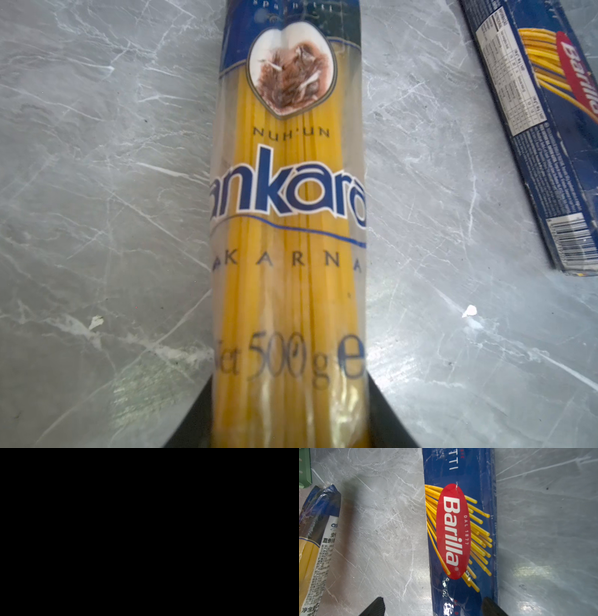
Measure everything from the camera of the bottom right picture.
Relative to where the gripper currently aims, the Barilla pack located at (461, 527) lies 0.03 m right and 0.05 m up.
For the fingertips to be even with the Barilla pack located at (461, 527), the arm must advance 0.04 m.
